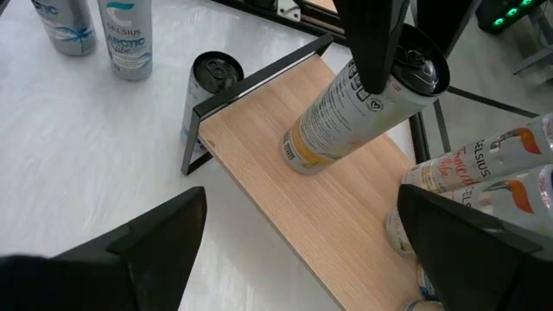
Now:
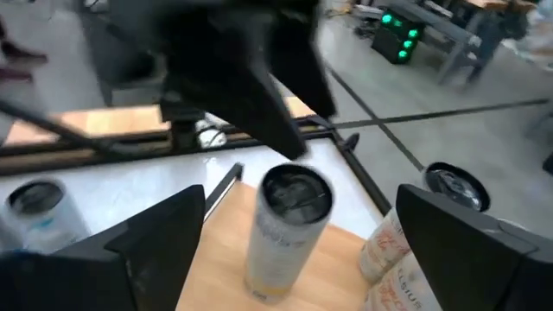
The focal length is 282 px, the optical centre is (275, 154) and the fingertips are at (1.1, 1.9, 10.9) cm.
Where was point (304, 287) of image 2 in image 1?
[341, 172]
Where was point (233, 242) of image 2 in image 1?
[294, 105]
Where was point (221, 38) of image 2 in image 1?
out of view
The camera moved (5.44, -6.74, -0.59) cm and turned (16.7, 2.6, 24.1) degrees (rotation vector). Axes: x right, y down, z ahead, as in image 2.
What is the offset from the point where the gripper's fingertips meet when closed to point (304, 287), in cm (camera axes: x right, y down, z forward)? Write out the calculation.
In image 1: (341, 172)
Lens distortion: small
Corrected for the turn = (341, 172) rotated by (-16.7, -2.6, -24.1) degrees = (350, 227)
Disparity in y = 227 - 287 = -60 px
Pixels from centre = 227 - 154 = 73 px
Depth = (focal length * move down - pixels from centre * move ahead) / disparity = (282 * (-6.74) - 73 * (-0.59)) / (-60) = (-1900.68 - (-43.07)) / (-60) = -1857.61 / (-60) = 31.0 cm
Right of the camera = (x - centre x) * depth / focal length = (304 - 275) * 31.0 / 282 = 3.2 cm
Down from the camera = (y - centre y) * depth / focal length = (287 - 154) * 31.0 / 282 = 14.6 cm
From the fingertips = (right, down, depth) - fingertips = (3.2, 14.6, 31.0) - (1.1, 1.9, 10.9) = (2.1, 12.7, 20.1) cm
If I closed now, would that point be between the fingertips? no
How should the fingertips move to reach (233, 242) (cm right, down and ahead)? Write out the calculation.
In image 1: (294, 105)
Lens distortion: small
Corrected for the turn = (294, 105) rotated by (-16.7, -2.6, -24.1) degrees = (277, 185)
Disparity in y = 185 - 242 = -57 px
Pixels from centre = 185 - 154 = 31 px
Depth = (focal length * move down - pixels from centre * move ahead) / disparity = (282 * (-6.74) - 31 * (-0.59)) / (-57) = (-1900.68 - (-18.29)) / (-57) = -1882.39 / (-57) = 33.0 cm
Right of the camera = (x - centre x) * depth / focal length = (233 - 275) * 33.0 / 282 = -4.9 cm
Down from the camera = (y - centre y) * depth / focal length = (242 - 154) * 33.0 / 282 = 10.3 cm
From the fingertips = (right, down, depth) - fingertips = (-4.9, 10.3, 33.0) - (1.1, 1.9, 10.9) = (-6.0, 8.4, 22.1) cm
If I closed now, would that point be between the fingertips? no
